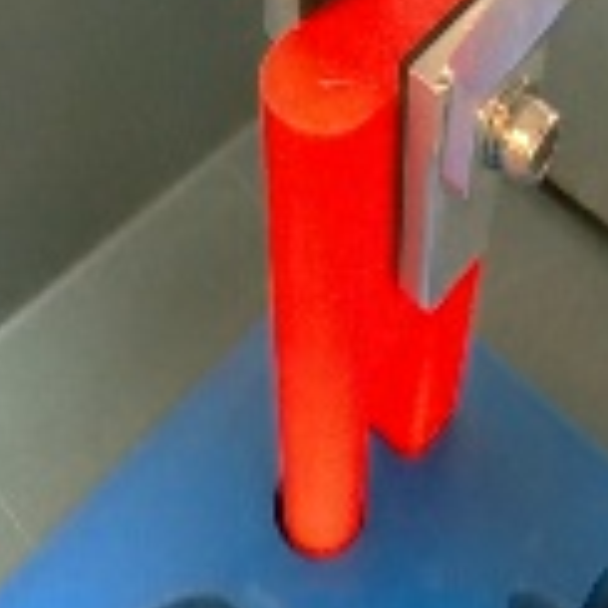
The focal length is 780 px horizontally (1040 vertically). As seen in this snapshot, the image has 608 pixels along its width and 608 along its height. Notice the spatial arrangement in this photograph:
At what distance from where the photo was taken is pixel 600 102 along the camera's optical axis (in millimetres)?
300

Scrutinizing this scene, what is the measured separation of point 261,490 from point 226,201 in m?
0.14

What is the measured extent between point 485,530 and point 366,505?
30 mm

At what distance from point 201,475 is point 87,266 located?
127 millimetres

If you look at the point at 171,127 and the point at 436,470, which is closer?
the point at 436,470

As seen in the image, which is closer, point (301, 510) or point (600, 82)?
point (301, 510)

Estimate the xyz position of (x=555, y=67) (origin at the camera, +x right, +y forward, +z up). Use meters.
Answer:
(0.101, 0.310, 0.071)

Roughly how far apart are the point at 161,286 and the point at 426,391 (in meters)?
0.14

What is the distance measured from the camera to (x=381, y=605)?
178mm

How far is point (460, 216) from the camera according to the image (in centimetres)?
13.4

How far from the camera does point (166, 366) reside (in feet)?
0.91

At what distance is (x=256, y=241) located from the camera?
1.008ft

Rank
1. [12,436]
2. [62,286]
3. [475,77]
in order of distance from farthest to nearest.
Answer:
1. [62,286]
2. [12,436]
3. [475,77]

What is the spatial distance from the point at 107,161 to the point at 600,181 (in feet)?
0.62

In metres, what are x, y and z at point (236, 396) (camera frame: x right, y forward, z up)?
(-0.018, 0.210, -0.019)

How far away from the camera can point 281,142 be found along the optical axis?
11.9cm

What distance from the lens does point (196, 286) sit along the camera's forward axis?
0.30 metres

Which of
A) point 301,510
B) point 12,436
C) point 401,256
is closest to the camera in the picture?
point 401,256

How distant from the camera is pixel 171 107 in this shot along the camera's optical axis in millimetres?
314

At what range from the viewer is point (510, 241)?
304mm

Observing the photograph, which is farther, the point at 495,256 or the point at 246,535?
the point at 495,256

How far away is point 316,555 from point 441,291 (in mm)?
69

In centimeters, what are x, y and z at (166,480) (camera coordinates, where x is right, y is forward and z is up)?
(-3.4, 19.7, -3.4)
